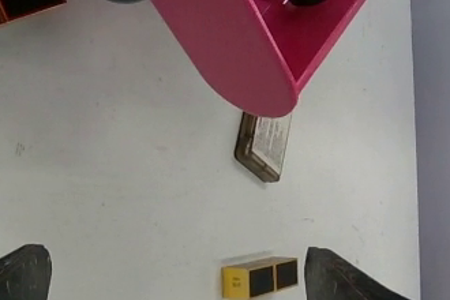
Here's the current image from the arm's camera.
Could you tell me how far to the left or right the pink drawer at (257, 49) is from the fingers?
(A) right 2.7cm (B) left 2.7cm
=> A
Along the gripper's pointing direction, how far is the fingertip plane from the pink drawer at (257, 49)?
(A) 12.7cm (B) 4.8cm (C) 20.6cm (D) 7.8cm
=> D
